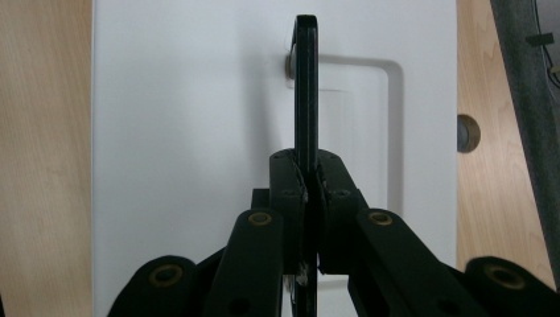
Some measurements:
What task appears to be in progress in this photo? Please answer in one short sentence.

A thin black object is being held upright above a white panel.

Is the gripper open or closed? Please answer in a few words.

Closed on a thin object.

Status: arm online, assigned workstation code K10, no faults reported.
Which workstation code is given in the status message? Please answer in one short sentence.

The assigned workstation code is K10.

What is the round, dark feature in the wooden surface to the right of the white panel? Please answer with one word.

Hole

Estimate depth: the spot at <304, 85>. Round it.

It's about 9 cm away.

